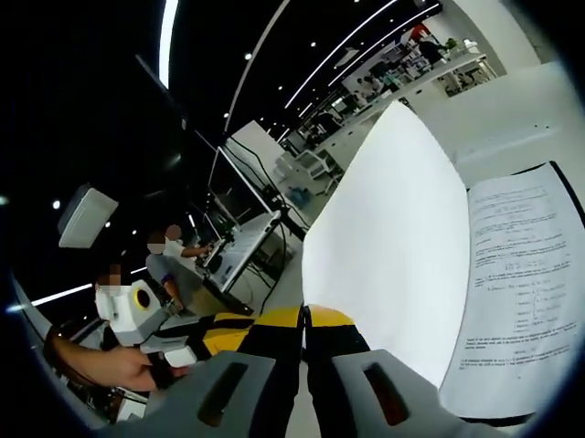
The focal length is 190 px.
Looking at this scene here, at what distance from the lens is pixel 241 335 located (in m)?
0.16

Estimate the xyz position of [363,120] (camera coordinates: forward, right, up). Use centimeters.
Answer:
(223.2, 84.2, 137.5)

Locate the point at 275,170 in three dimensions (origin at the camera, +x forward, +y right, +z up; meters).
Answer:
(4.300, -0.571, 1.223)

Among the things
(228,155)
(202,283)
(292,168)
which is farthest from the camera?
(292,168)

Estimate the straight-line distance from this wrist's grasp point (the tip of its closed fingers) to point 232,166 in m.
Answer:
0.45

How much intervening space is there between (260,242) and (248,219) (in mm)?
208

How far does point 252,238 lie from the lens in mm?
515

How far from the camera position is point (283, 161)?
3765mm

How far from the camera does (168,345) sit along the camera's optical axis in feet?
0.45

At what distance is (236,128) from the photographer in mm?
4315

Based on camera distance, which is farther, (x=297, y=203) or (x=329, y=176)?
(x=297, y=203)

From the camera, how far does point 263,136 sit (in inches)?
173.41

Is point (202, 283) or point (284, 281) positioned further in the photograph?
point (202, 283)

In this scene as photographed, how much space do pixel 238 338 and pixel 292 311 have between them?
99 mm

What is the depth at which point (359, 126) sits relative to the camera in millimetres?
2198

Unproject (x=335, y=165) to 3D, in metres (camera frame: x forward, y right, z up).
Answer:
(3.126, 0.583, 0.976)

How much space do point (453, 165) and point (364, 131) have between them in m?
2.25

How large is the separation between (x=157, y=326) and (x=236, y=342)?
0.385 ft

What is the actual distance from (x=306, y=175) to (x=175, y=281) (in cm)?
289.7

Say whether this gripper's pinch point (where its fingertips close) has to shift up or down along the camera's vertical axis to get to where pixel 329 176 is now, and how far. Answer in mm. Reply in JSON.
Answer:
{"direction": "up", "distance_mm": 877}

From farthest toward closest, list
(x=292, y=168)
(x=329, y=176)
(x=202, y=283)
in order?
1. (x=292, y=168)
2. (x=329, y=176)
3. (x=202, y=283)

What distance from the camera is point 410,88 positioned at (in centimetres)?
160.8

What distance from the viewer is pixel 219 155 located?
481mm

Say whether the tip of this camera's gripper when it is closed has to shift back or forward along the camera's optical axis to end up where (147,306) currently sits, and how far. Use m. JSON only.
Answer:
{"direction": "forward", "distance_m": 0.035}

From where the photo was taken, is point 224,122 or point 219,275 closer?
point 219,275

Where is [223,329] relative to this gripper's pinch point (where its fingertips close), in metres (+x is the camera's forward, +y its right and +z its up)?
(0.040, -0.083, -0.048)

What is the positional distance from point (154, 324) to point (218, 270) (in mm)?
469
